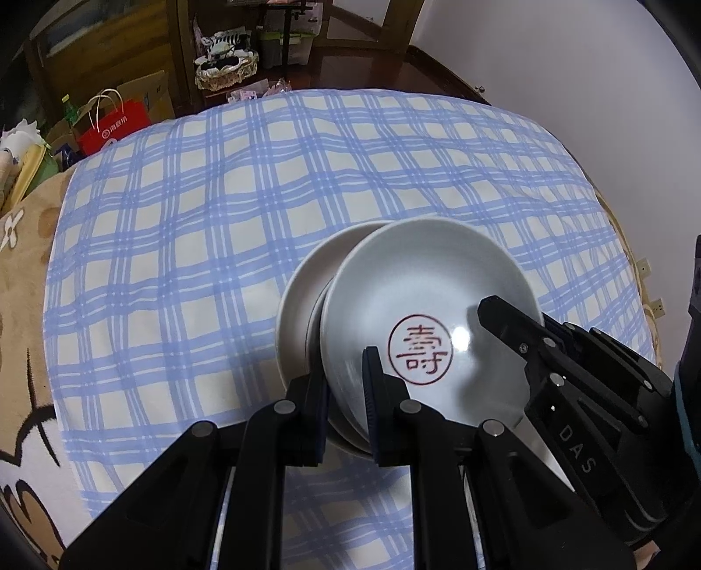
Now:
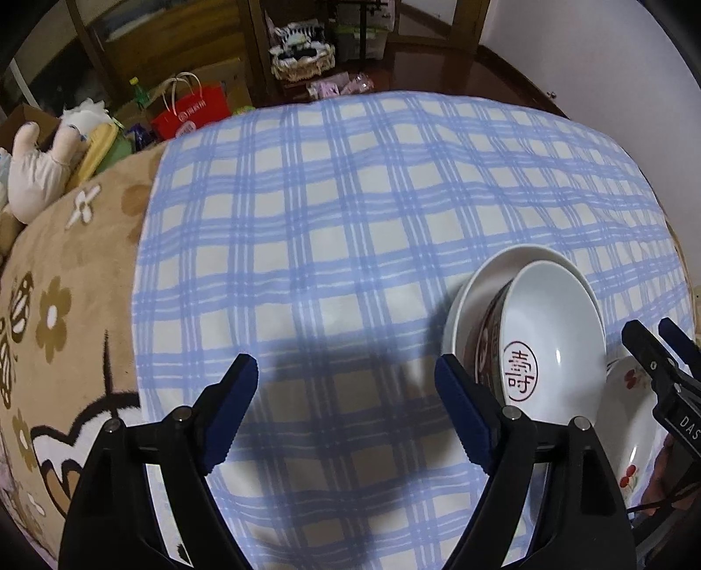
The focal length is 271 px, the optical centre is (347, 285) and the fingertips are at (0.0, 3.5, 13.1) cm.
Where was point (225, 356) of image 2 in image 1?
[108, 363]
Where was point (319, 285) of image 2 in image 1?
[180, 289]
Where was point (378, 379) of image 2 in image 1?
[237, 380]
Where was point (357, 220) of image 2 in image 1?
[218, 222]
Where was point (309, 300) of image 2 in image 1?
[172, 305]
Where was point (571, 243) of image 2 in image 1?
[466, 221]
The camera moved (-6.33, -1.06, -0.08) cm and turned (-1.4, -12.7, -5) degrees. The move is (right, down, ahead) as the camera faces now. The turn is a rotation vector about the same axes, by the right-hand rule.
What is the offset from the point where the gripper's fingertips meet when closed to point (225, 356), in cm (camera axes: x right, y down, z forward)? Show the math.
Match in image 1: (108, 363)
Lens distortion: too large to triangulate
Estimated depth ≈ 18.0 cm
Right of the camera ≈ -9.0 cm
Down from the camera ≈ 5.2 cm
Offset = (right, down, depth) − fingertips = (-9.0, 5.2, 18.0) − (0.0, 3.5, 13.1) = (-9.0, 1.7, 4.9) cm
Would closing now pinch that exact spot? no
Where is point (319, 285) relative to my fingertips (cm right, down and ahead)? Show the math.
Match in image 1: (180, 289)
Lens distortion: too large to triangulate
Estimated depth ≈ 20.4 cm
Right of the camera = (x − centre x) × depth ÷ focal length = (319 − 347) × 20.4 ÷ 271 = -2.1 cm
Down from the camera = (y − centre y) × depth ÷ focal length = (285 − 285) × 20.4 ÷ 271 = 0.0 cm
Offset = (right, down, depth) − fingertips = (-2.1, 0.0, 20.4) − (0.0, 3.5, 13.1) = (-2.1, -3.5, 7.3) cm
Would closing now pinch that exact spot? no
